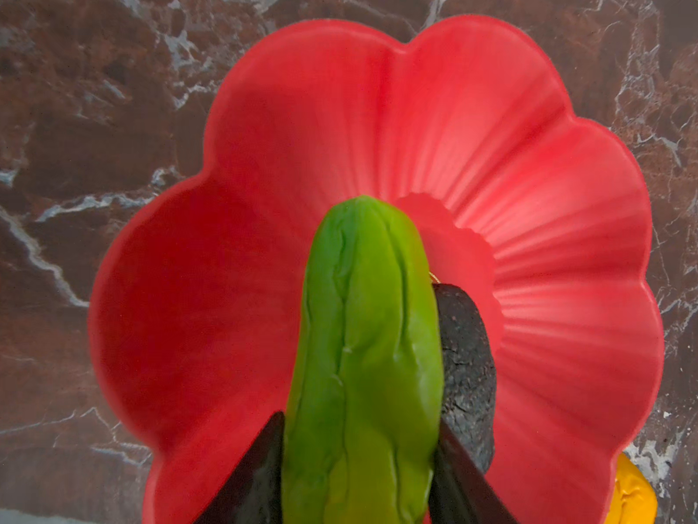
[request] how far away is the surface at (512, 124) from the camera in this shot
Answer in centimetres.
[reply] It's 14.2 centimetres away.
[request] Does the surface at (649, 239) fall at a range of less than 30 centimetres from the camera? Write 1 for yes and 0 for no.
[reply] 1
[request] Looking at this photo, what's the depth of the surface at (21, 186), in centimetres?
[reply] Its depth is about 12.8 centimetres.
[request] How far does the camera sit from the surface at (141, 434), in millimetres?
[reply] Somewhere near 96 millimetres.
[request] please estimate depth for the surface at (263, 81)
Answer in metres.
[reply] Looks like 0.102 metres.
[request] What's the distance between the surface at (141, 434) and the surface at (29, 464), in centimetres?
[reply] The distance is about 8.7 centimetres.
